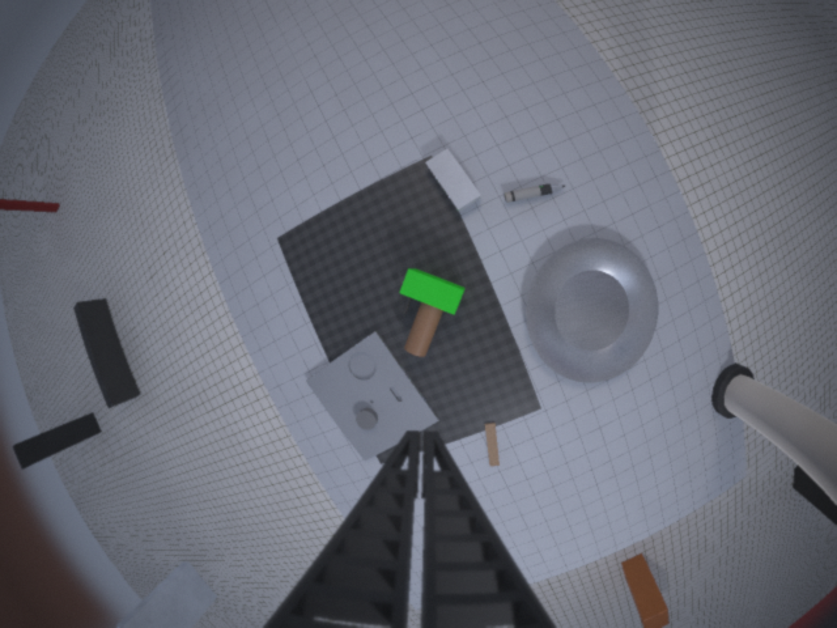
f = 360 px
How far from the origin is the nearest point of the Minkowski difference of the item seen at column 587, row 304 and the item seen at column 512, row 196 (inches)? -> 2.8 inches.
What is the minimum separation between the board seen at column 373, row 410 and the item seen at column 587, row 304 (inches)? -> 6.7 inches.
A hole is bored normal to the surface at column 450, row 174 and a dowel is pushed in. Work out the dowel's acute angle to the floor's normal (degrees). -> 0 degrees.
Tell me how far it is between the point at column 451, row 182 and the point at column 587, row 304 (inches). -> 9.6 inches.
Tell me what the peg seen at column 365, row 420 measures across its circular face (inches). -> 1.2 inches.
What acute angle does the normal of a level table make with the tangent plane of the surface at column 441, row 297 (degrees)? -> 90 degrees.
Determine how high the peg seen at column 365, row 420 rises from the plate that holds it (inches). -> 0.5 inches.
